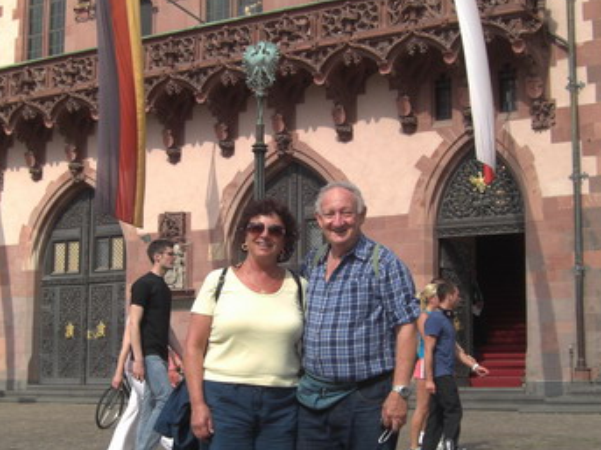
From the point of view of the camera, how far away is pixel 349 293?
5027mm

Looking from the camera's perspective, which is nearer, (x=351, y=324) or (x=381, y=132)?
(x=351, y=324)

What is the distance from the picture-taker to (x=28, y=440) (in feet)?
44.5

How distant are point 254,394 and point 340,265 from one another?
0.75 metres

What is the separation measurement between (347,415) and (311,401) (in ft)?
0.60

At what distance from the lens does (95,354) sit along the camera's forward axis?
83.5 feet

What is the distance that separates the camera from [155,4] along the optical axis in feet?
83.4

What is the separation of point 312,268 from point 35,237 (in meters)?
22.3

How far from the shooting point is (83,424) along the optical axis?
16494 mm

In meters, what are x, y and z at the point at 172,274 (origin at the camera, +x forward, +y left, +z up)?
(23.81, 2.85, -1.09)

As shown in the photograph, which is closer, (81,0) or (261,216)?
(261,216)

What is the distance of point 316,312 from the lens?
5.05m

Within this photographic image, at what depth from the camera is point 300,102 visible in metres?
22.6

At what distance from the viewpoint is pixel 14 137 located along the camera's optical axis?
27.0 metres

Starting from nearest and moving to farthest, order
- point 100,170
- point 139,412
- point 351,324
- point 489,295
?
point 351,324, point 139,412, point 100,170, point 489,295

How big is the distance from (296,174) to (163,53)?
4.10 metres

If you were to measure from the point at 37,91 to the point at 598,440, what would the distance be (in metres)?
17.0

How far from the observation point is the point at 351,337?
16.2 feet

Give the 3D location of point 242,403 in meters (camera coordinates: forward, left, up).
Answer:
(4.80, 0.26, -0.80)

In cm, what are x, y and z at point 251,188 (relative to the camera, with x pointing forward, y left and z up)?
(2318, 106, 80)

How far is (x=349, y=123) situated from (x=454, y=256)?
11.4 feet

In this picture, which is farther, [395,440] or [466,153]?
[466,153]

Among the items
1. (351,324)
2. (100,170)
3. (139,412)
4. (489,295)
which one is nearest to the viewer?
(351,324)
